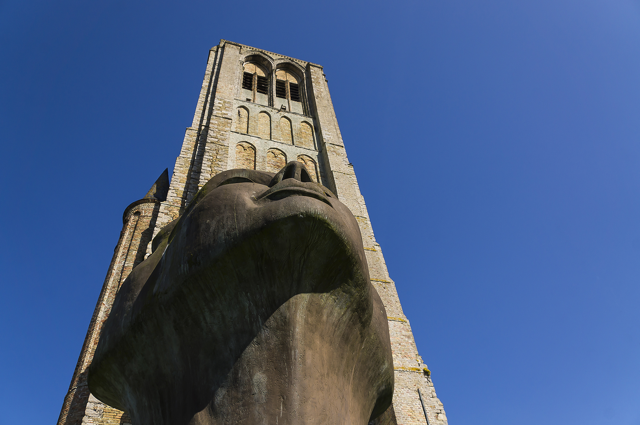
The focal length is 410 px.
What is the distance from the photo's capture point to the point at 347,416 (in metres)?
3.08

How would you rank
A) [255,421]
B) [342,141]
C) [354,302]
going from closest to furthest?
[255,421] → [354,302] → [342,141]

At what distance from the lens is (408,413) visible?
23.5 feet

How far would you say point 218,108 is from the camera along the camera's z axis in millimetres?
14172

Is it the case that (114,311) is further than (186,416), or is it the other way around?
(114,311)

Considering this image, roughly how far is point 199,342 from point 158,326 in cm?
37

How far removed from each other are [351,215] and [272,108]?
44.1 feet

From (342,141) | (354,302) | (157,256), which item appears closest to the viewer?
(354,302)

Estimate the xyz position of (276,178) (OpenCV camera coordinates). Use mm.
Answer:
(-383, -301, 3631)

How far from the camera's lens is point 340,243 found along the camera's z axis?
9.84ft

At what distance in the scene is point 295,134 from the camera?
15.2 m

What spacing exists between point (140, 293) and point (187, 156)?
9525 mm

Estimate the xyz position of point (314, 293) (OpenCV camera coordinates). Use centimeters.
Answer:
(-4, 61, 307)

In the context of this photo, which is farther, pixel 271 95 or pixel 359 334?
pixel 271 95

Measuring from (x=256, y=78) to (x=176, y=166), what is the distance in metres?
8.91

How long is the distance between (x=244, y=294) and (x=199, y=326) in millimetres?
416

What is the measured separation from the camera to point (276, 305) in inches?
117

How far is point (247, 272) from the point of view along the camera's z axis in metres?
2.93

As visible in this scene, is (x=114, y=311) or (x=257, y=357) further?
(x=114, y=311)

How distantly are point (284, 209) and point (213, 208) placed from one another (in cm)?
62

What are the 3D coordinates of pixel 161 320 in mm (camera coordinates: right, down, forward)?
(-1184, 808, 3072)

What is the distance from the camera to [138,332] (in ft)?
10.3

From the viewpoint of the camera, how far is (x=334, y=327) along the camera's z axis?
318 centimetres
